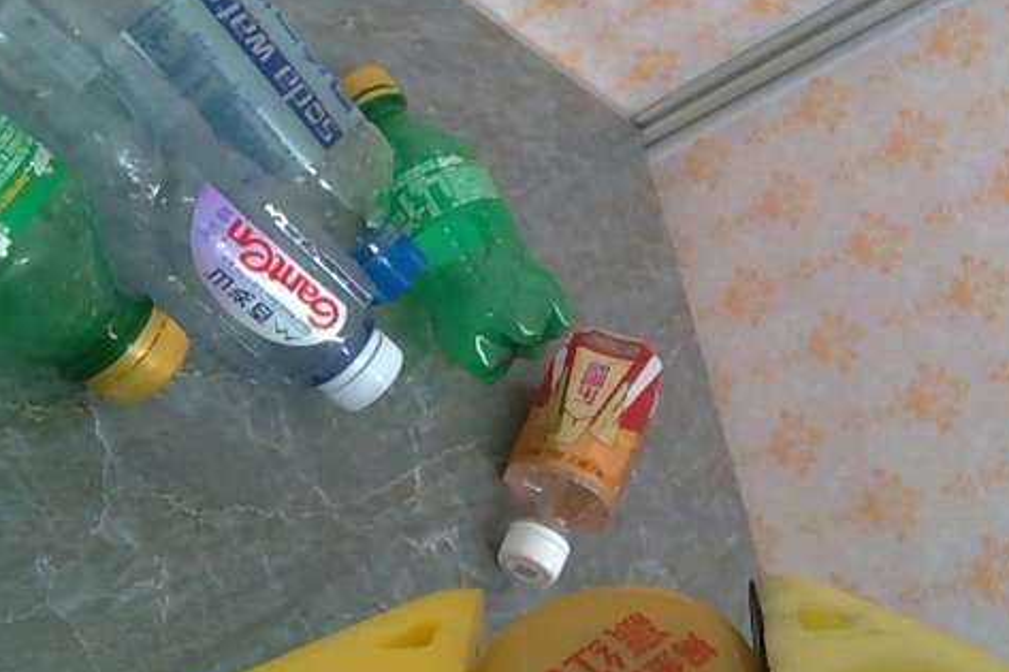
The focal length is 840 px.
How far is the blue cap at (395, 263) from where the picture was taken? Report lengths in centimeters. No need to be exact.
Its depth is about 35 centimeters.
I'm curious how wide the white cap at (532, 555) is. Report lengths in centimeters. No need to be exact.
About 3 centimeters, judging by the image.
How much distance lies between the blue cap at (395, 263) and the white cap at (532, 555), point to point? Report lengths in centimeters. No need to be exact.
14 centimeters
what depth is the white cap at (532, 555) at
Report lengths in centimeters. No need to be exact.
Close to 38 centimeters.
